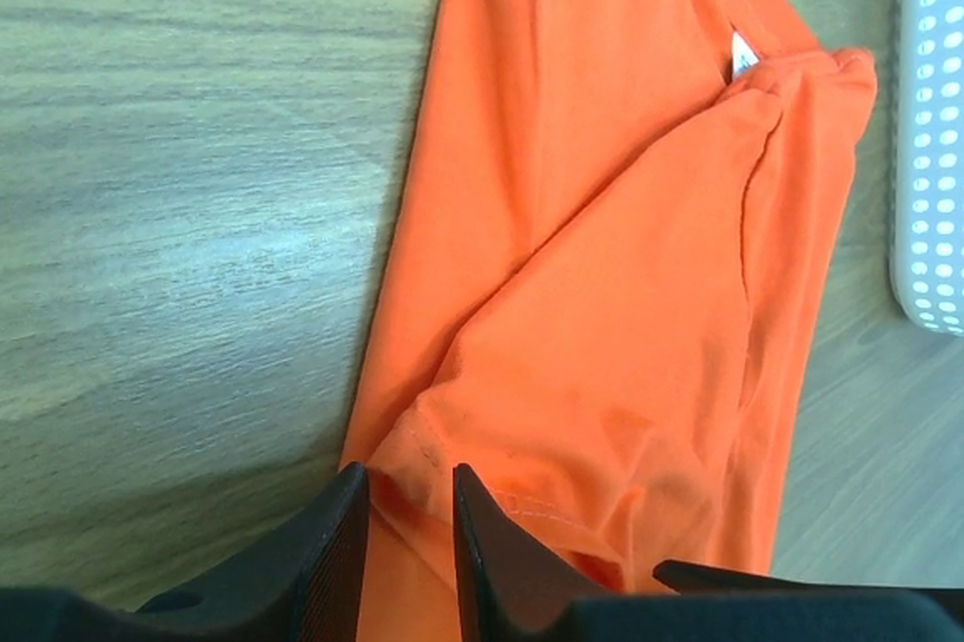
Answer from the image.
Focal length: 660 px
**how far do the fingers have to go forward to get to the orange fabric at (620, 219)
Use cm. Answer in a sentence.**
The gripper's remaining advance to be level with the orange fabric is 8.4 cm.

**Tell me the sideways offset of the orange fabric relative to the end effector. Use cm. Answer in a sentence.**
Lining my fingers up with the orange fabric takes a sideways move of 6.3 cm right.

